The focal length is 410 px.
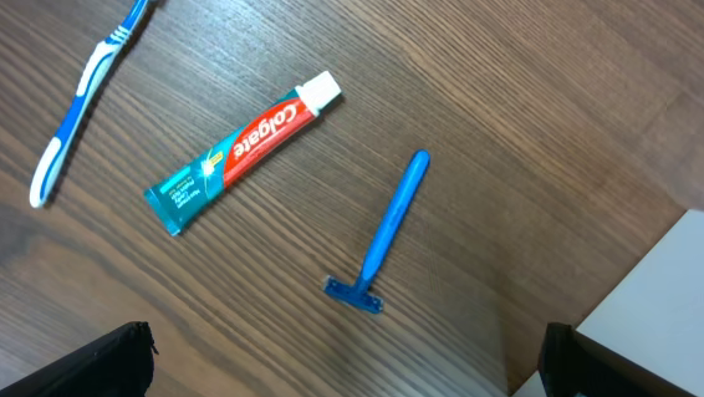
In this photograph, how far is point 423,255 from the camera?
278 mm

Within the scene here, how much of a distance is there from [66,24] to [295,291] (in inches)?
8.85

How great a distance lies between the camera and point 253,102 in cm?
26.0

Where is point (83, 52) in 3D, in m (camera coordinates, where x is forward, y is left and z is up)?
(0.252, 0.170, 0.092)

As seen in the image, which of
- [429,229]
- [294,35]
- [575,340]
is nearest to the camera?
[575,340]

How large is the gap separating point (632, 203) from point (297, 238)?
231 mm

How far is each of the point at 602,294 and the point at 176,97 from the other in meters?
0.32

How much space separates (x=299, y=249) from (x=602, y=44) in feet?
0.79

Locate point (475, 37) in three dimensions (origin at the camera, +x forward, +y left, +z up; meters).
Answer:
(0.258, -0.079, 0.103)

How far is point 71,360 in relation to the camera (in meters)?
0.07

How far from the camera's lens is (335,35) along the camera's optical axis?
10.06 inches

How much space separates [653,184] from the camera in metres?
0.28

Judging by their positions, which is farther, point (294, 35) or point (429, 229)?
point (429, 229)

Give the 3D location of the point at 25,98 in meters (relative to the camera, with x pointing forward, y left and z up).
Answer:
(0.255, 0.209, 0.064)

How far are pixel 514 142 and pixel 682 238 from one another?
12.8cm

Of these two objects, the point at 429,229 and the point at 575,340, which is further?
the point at 429,229

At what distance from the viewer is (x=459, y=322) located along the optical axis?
0.28 m

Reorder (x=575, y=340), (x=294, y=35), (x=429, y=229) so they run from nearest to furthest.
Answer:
1. (x=575, y=340)
2. (x=294, y=35)
3. (x=429, y=229)

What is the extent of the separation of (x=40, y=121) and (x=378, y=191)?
0.736 ft

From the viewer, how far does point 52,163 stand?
0.25 m

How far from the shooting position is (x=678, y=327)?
0.747 feet

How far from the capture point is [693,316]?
0.739ft

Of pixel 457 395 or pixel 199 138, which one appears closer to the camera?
pixel 199 138
